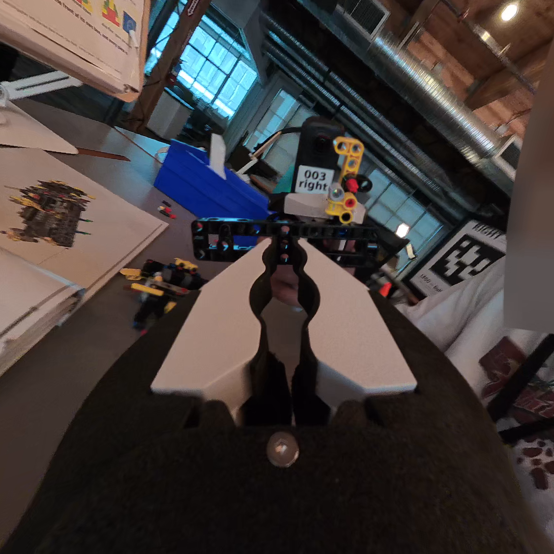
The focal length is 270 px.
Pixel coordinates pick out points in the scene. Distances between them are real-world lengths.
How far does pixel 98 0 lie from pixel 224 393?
52.4 centimetres

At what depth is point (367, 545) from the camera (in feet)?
0.134

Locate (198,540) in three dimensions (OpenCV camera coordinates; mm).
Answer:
(-11, 39, 42)

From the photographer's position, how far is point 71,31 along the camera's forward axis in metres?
0.316

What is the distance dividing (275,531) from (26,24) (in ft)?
1.448

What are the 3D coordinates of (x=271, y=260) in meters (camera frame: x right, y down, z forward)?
(-0.002, -0.008, 0.120)

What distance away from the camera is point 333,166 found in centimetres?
28.1

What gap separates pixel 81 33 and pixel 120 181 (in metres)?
0.198

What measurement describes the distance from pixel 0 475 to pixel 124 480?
139mm

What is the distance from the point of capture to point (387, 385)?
2.56 inches

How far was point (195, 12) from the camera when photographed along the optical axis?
3.400m

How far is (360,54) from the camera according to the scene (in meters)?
3.107

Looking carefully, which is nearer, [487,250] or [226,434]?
[226,434]

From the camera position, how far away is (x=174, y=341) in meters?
0.078

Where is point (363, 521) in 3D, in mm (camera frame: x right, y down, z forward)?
(14, 38, 43)

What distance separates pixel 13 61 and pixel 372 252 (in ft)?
8.499

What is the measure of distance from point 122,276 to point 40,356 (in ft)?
0.384

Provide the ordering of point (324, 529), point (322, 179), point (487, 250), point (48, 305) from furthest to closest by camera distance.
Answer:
point (487, 250)
point (322, 179)
point (48, 305)
point (324, 529)

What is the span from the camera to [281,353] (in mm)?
361

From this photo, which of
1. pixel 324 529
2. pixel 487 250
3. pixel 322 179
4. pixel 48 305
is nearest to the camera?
pixel 324 529

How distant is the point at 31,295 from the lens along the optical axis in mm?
166

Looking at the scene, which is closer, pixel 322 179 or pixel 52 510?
pixel 52 510

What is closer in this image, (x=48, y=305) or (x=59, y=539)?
(x=59, y=539)
